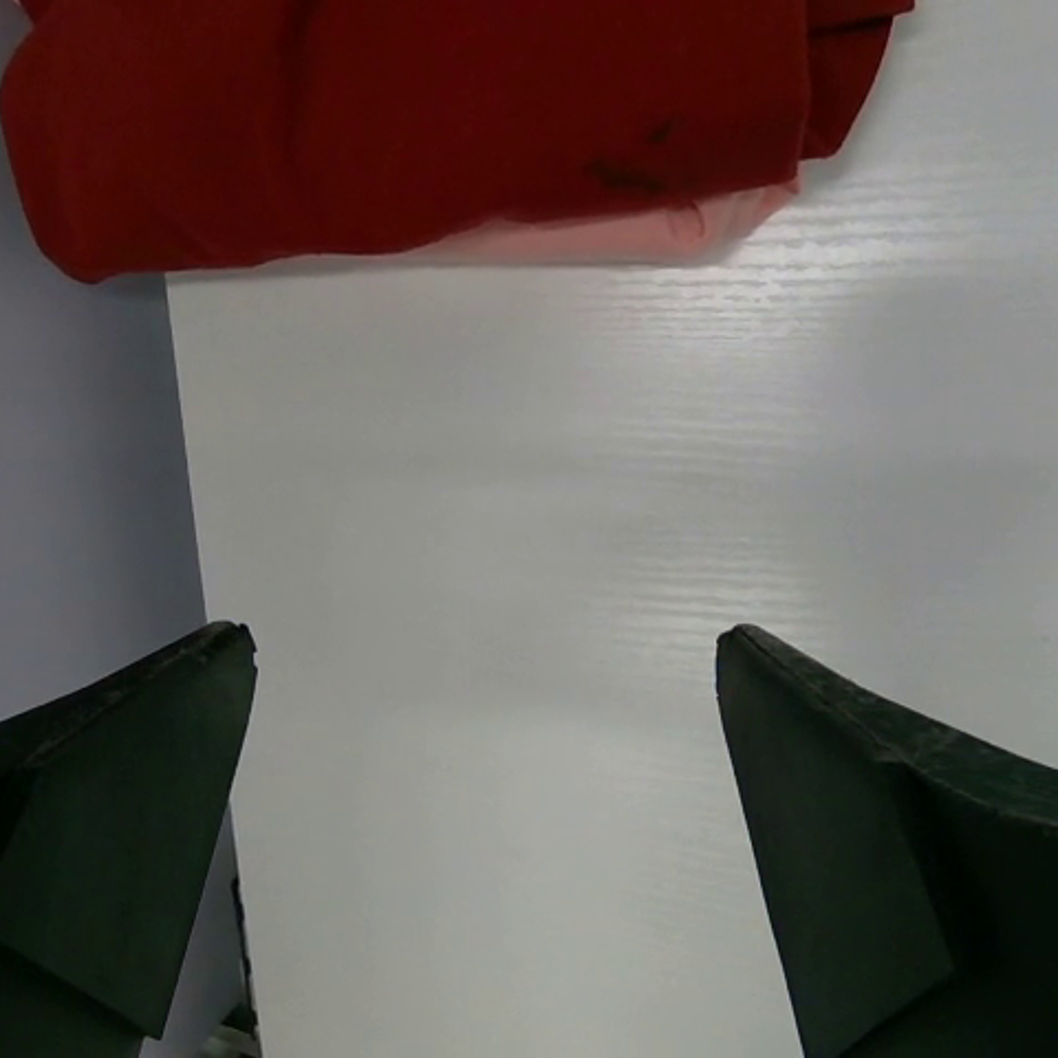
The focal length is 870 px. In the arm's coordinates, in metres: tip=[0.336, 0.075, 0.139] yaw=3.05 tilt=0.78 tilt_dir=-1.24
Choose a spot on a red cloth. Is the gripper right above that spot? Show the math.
Red cloth: at (188, 133)
Where the gripper would land: (647, 521)
Error right in the image ~ -0.102 m
Error up in the image ~ 0.104 m
Image right, in the arm's axes = (cos(yaw), sin(yaw)) = (cos(3.05), sin(3.05)) = (-0.996, 0.091)
Image up, in the arm's axes = (-sin(yaw), cos(yaw)) = (-0.091, -0.996)
Move = error right * image right + error up * image up = -0.102 * (-0.996, 0.091) + 0.104 * (-0.091, -0.996) = (0.092, -0.113) m
Goal = tip + move = (0.336, 0.075) + (0.092, -0.113) = (0.428, -0.038) m
Distance to move = sqrt(0.092**2 + (-0.113)**2) = 0.146 m
Lined up (within 0.02 m)? 0.146 >= 0.02, so no
